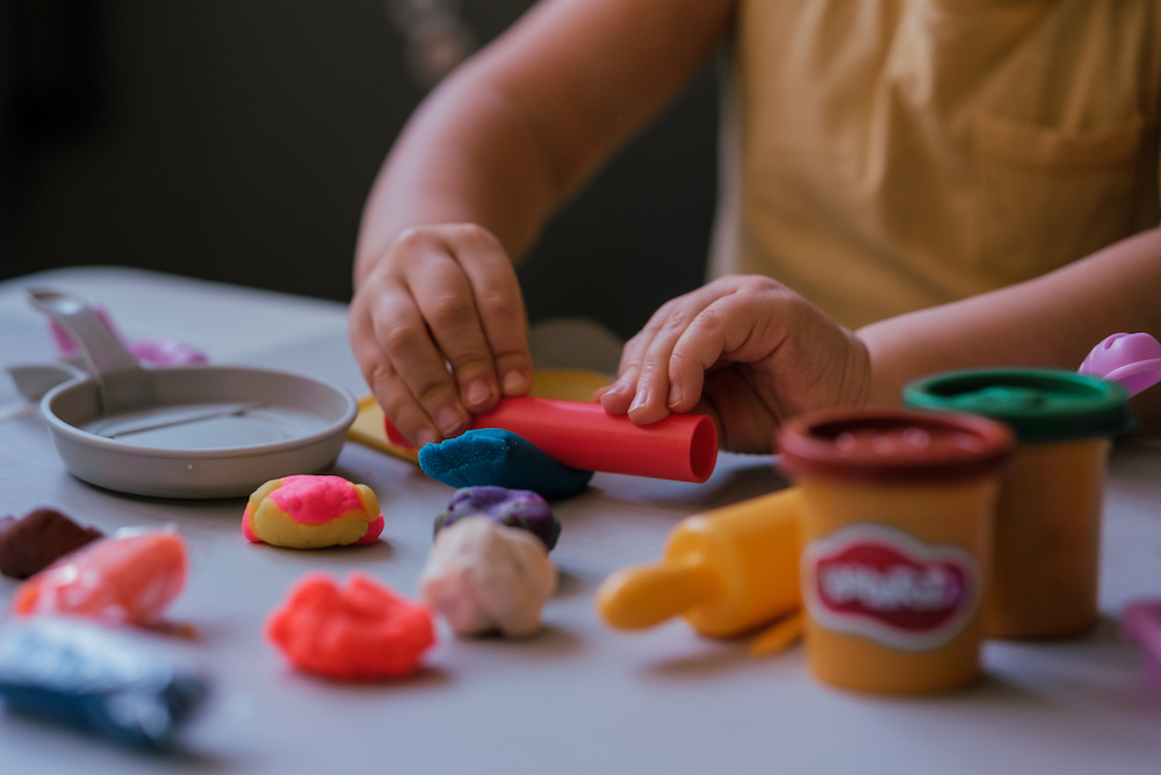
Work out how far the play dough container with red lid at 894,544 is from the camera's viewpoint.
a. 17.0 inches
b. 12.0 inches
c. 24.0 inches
a.
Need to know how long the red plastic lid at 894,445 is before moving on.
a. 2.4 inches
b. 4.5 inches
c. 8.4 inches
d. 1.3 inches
a.
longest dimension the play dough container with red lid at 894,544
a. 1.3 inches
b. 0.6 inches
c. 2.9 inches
c.
